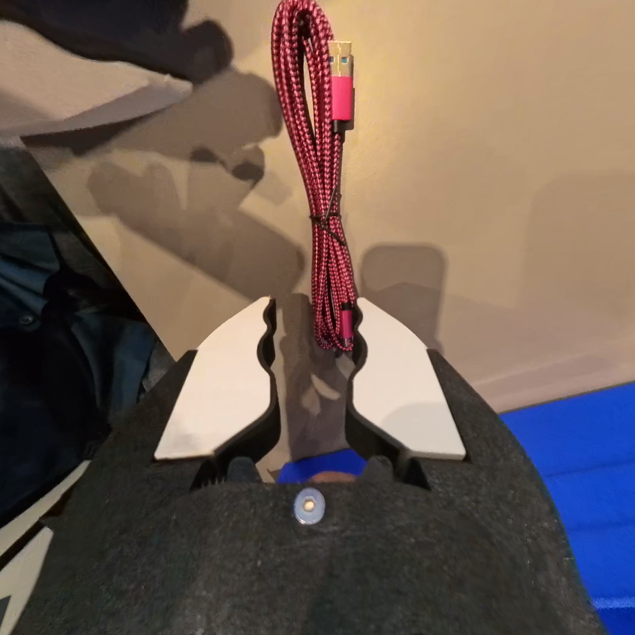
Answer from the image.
How far from the camera would you say pixel (412, 374) is? 83mm
How far from the camera would you say pixel (149, 167) is? 158mm
How far from the camera would you say pixel (89, 439) is? 391mm
How far from the camera would you say pixel (504, 183) is? 134mm
How far from the camera would you say pixel (627, 223) is? 133mm
